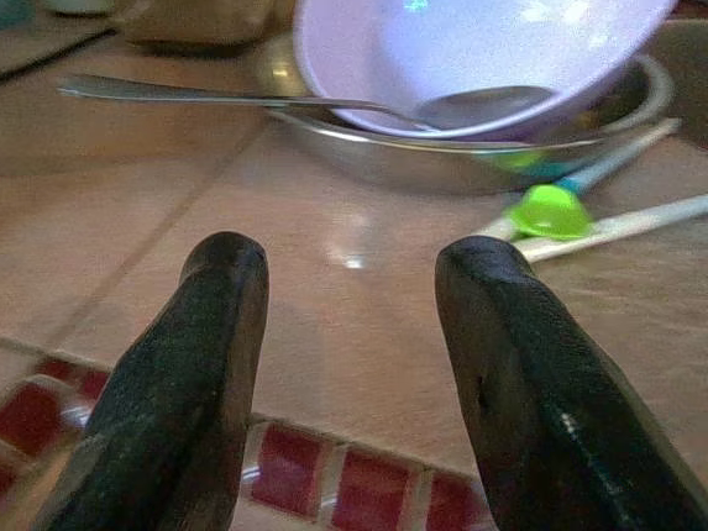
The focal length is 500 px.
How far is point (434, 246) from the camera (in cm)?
17.1
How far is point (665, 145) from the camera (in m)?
0.22
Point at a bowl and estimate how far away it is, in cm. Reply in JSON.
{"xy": [409, 21], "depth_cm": 24.9}
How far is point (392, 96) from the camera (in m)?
0.23
